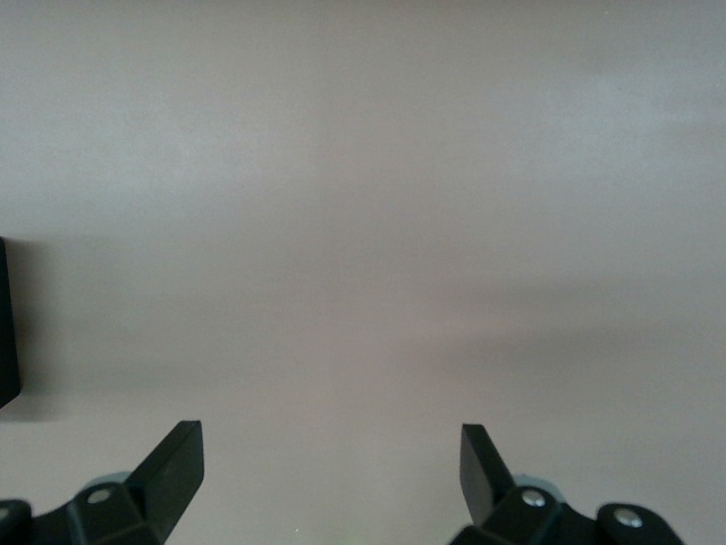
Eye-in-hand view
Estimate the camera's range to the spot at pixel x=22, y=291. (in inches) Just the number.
23.2
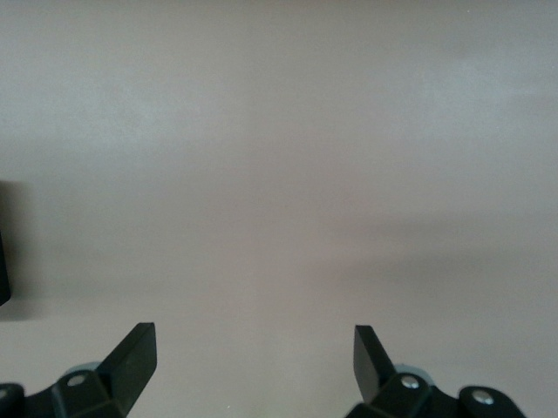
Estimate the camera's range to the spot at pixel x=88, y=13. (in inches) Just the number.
21.2
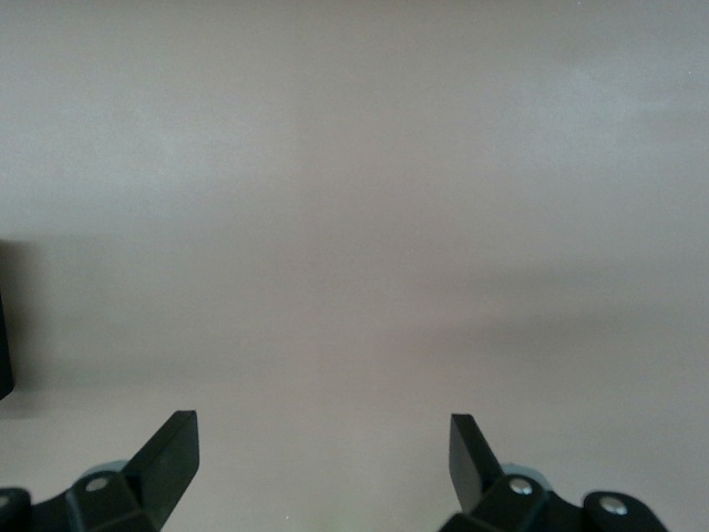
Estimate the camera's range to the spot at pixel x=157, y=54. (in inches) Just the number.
21.2
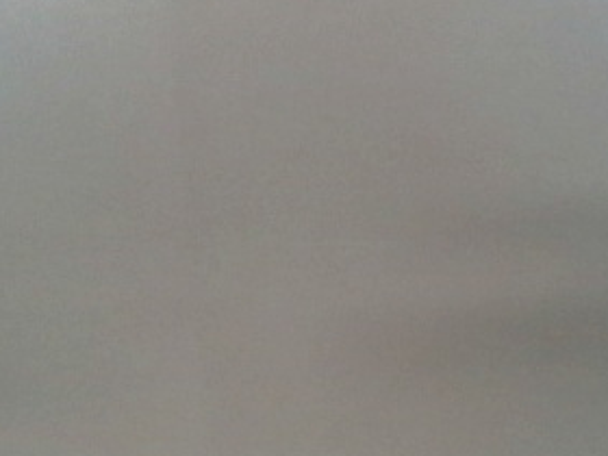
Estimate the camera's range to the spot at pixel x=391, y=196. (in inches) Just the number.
23.2
